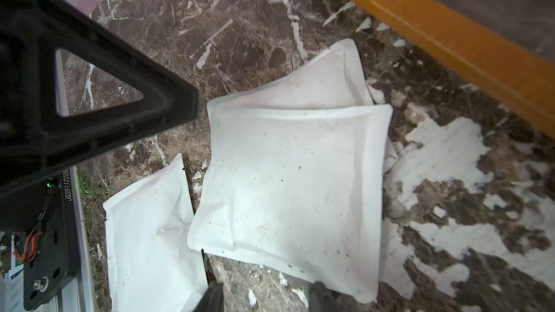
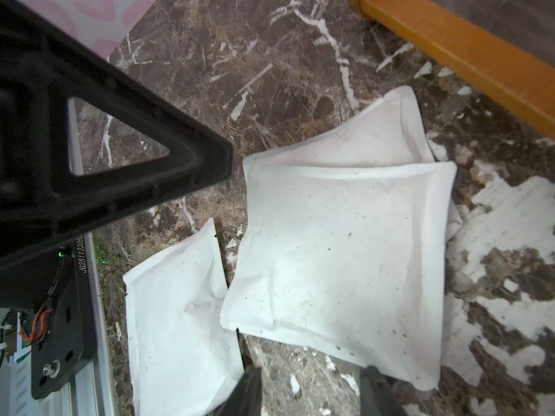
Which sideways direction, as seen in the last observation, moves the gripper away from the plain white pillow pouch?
right
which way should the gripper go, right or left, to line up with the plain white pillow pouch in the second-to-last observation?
left
